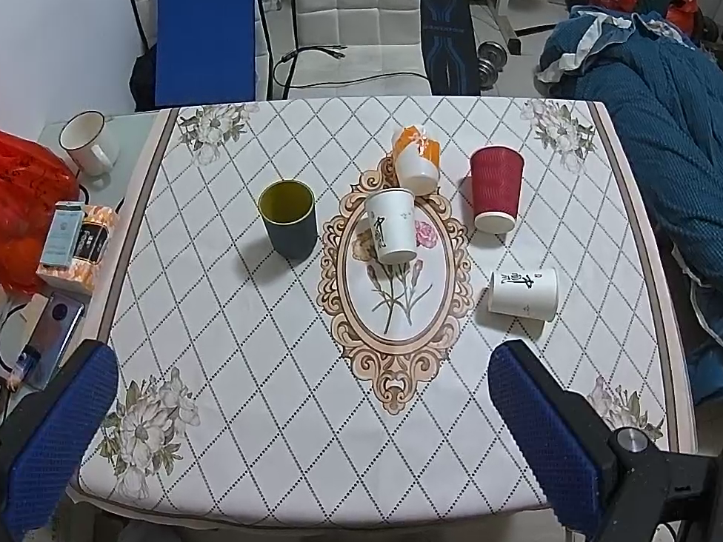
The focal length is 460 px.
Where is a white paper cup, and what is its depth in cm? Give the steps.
Position in the image: (393, 226)
Edges: (388, 189), (393, 265)
Apparent size = √((393 − 388)² + (265 − 189)²) = 76 px
Actual size ≈ 10.5 cm
Distance = focal length × actual size / apparent size = 460 × 10.5 / 76 = 63.6 cm
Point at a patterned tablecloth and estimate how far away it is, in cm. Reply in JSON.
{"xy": [267, 374], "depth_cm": 57.0}
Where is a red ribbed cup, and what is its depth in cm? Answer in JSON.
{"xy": [495, 190], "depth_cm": 61.2}
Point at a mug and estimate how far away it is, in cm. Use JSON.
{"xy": [87, 142], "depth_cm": 76.0}
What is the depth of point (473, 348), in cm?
55.5
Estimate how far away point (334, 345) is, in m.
0.58
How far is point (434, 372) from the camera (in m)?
0.54
